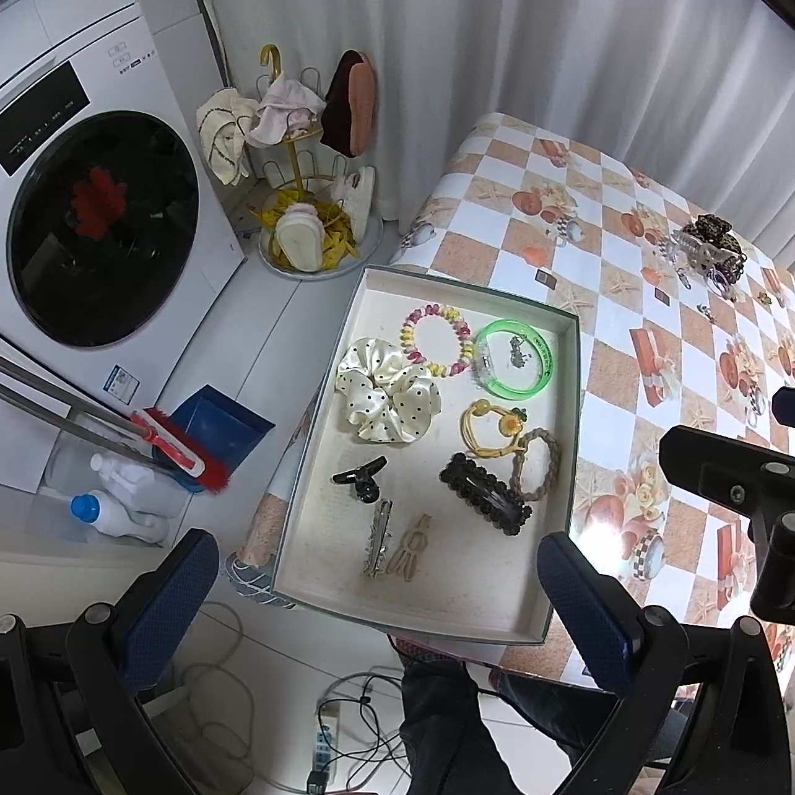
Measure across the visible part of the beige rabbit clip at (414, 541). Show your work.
Real size ≈ 5.2 cm
Endpoints: (398, 574), (427, 515)
Size in pixels = √((427 − 398)² + (574 − 515)²) = 66 px
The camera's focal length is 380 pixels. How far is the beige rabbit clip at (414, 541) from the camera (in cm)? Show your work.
Depth = focal length × real size / size in pixels = 380 × 5.2 / 66 = 29.9 cm
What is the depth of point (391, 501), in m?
0.294
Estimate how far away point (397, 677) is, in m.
0.730
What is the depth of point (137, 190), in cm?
54.8
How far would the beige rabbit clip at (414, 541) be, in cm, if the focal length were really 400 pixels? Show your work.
Depth = focal length × real size / size in pixels = 400 × 5.2 / 66 = 31.5 cm
